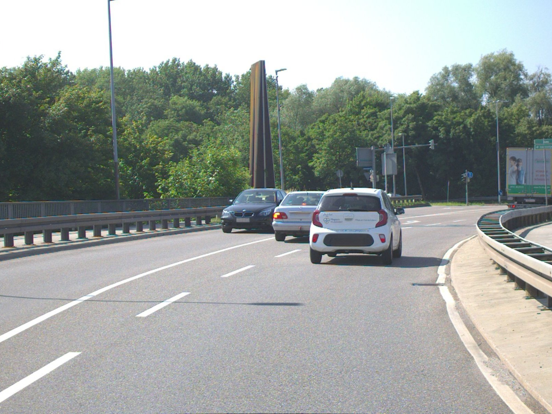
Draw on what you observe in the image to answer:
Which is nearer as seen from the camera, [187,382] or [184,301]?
[187,382]

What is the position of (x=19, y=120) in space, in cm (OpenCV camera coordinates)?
(-937, -311, 4305)

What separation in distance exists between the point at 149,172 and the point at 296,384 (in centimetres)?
4840

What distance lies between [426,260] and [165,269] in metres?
6.25

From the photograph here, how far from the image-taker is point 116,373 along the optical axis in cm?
983

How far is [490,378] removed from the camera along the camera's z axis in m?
9.62

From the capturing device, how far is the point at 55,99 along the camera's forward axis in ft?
158

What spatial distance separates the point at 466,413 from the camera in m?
8.18

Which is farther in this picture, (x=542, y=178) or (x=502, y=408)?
(x=542, y=178)

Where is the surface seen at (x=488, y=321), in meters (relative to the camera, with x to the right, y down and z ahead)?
(2.35, 1.26, 13.13)

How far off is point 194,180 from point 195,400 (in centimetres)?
4678

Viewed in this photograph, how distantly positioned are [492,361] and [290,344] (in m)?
2.09

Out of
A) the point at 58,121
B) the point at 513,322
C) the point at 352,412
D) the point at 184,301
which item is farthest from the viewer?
the point at 58,121

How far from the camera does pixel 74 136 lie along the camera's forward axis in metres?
42.8

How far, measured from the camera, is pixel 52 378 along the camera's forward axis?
9.58m

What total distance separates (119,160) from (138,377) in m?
37.8

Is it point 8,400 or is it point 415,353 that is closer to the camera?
point 8,400

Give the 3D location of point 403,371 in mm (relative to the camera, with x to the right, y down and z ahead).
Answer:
(1090, 1392, 10089)

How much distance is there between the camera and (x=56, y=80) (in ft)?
156

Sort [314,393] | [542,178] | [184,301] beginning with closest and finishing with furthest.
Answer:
[314,393] → [184,301] → [542,178]

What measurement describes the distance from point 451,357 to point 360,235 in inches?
452

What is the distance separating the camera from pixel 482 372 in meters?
9.91

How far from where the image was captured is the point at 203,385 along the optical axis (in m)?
9.22
